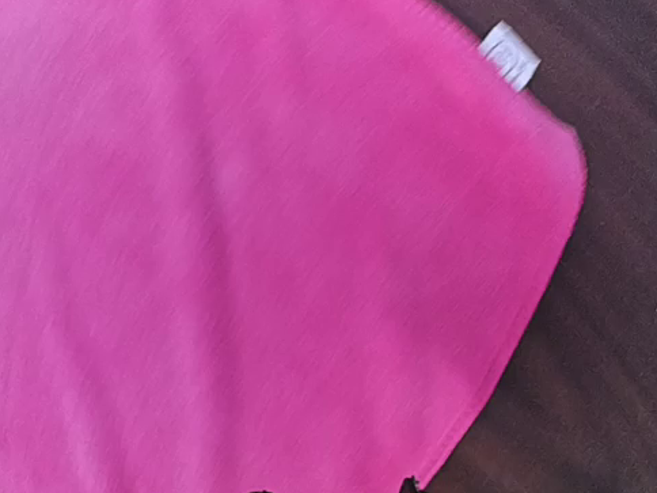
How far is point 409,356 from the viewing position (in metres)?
0.171

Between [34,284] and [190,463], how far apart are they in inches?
3.85

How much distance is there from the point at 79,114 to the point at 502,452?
22.7 centimetres

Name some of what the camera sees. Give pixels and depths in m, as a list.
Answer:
- white tag (509, 55): 0.178 m

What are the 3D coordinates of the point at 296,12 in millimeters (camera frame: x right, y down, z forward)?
(-13, -97, 174)

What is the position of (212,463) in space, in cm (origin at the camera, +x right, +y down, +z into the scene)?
(-4.6, 8.6, 16.5)

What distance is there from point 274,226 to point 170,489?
0.116 metres

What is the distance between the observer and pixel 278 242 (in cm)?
17.0

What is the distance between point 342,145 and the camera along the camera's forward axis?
0.566ft

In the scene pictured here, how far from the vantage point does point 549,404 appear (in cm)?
17.3

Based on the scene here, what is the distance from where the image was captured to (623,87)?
0.181 meters

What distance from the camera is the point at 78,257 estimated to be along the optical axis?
165 millimetres

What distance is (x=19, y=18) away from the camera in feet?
0.548

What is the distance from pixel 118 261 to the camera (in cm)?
16.6

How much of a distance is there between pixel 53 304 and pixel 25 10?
141 mm
